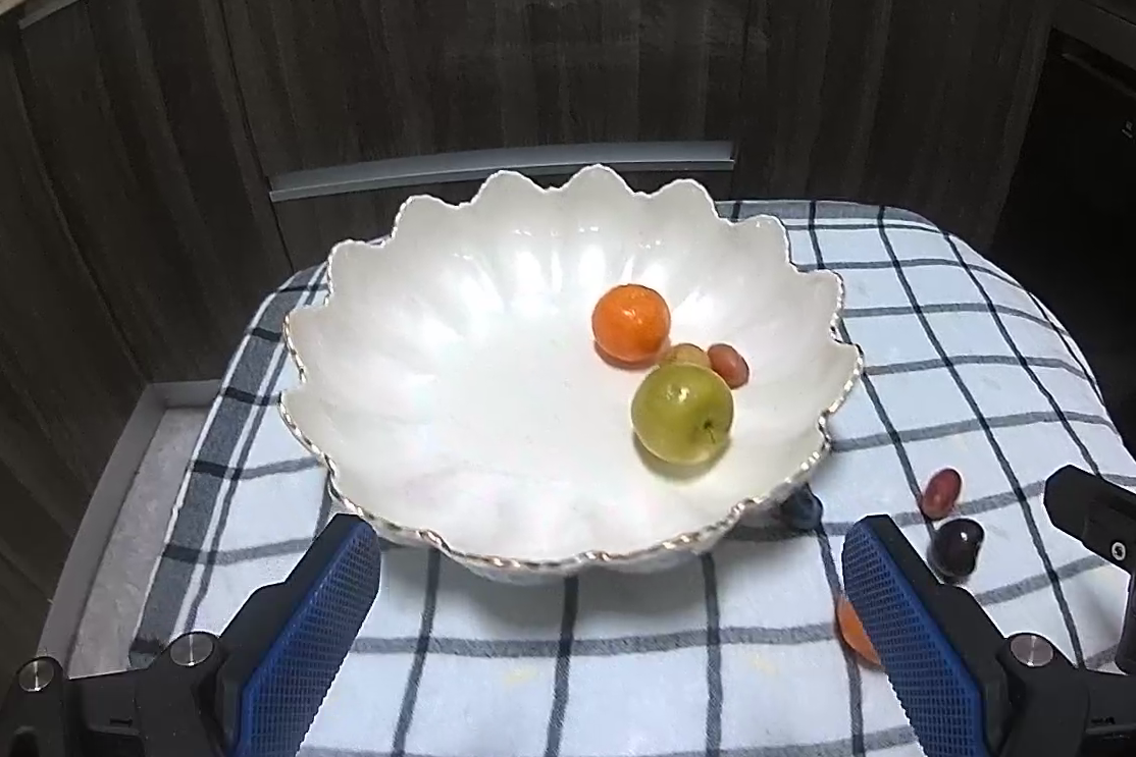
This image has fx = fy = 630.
Moving the green apple at <682, 403> horizontally to reach the scalloped bowl at <456, 398>: right or left?
1) left
2) right

1

Is the width of the green apple at <682, 403> shorter than 0.07 meters?
1) Yes
2) No

1

